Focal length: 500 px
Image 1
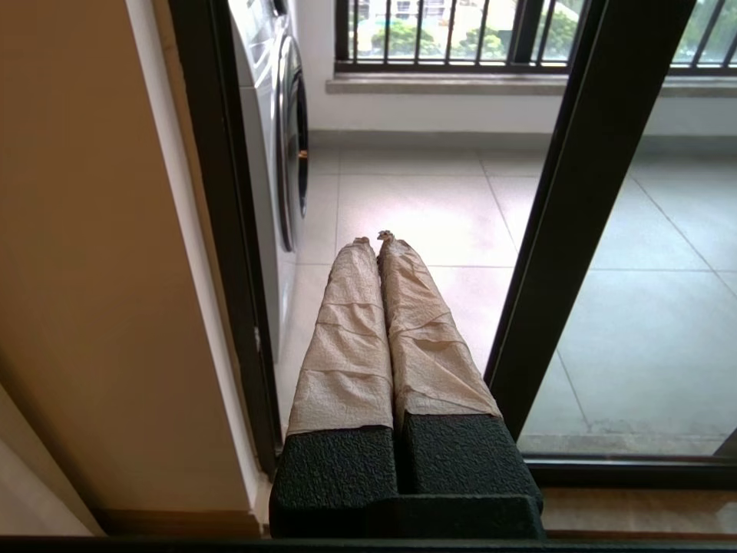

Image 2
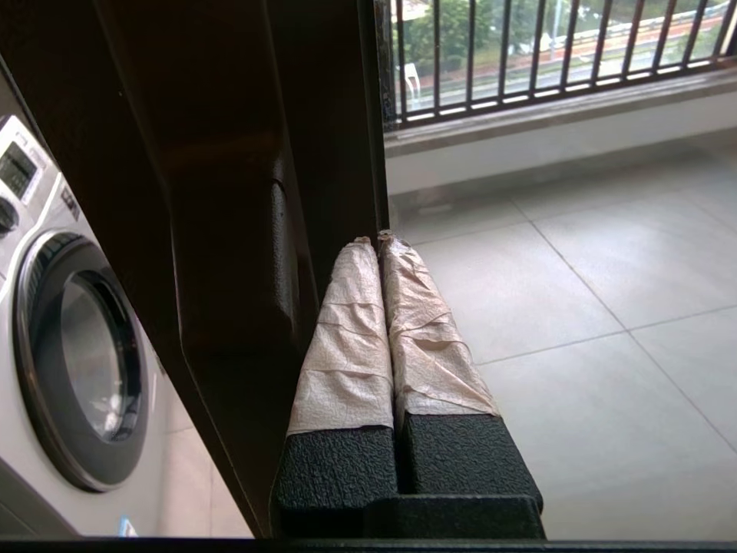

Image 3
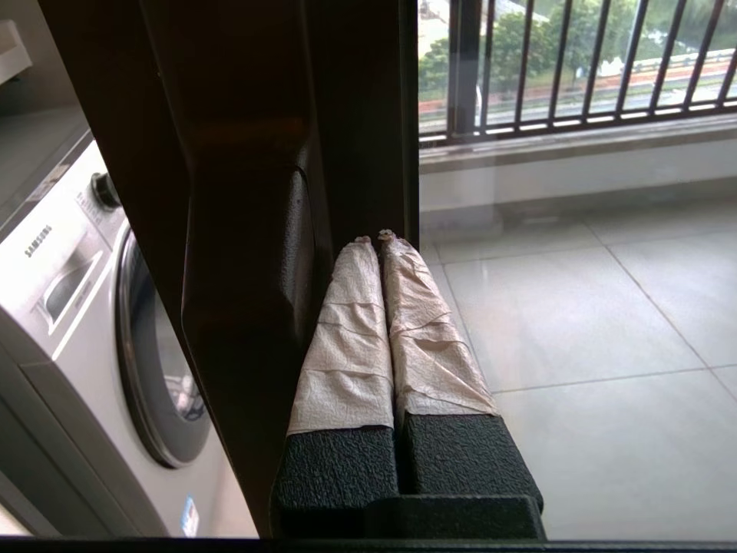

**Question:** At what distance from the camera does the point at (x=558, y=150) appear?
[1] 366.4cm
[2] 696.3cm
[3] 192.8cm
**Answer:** 3

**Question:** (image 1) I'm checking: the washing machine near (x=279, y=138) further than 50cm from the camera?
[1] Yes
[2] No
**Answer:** 1

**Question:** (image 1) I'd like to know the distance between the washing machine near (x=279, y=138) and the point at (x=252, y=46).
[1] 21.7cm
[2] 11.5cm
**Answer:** 1

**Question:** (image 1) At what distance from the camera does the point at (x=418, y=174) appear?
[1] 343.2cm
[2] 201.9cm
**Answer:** 2

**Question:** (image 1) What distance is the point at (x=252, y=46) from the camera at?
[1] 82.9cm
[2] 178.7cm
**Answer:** 1

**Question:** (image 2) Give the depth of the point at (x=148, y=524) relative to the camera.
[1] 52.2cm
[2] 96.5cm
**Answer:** 2

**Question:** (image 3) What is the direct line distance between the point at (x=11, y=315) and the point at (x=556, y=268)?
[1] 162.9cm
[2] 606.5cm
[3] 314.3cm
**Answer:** 1

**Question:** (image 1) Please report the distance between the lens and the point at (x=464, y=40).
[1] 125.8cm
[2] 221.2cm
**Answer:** 2

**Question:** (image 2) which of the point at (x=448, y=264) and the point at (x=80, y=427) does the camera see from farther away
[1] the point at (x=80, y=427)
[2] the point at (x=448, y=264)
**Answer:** 2

